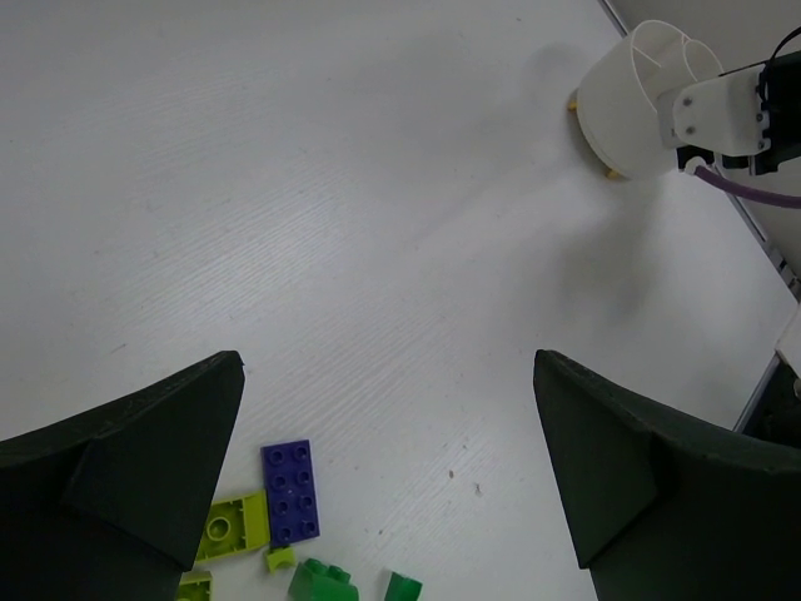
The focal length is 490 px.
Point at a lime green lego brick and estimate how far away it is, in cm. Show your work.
Location: (238, 526)
Edges: (224, 500), (236, 552)
Size in the image = √((236 - 224)² + (552 - 500)²) = 53 px
Physical size ≈ 3.2 cm
Distance = focal length × physical size / size in the image = 490 × 3.2 / 53 = 29.6 cm
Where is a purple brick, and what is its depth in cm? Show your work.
Location: (284, 462)
Edges: (284, 443), (296, 541)
Size in the image = √((296 - 284)² + (541 - 443)²) = 99 px
Physical size ≈ 6.2 cm
Distance = focal length × physical size / size in the image = 490 × 6.2 / 99 = 30.7 cm
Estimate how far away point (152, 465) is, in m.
0.098
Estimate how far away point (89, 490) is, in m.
0.079
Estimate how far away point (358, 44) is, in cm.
44.9
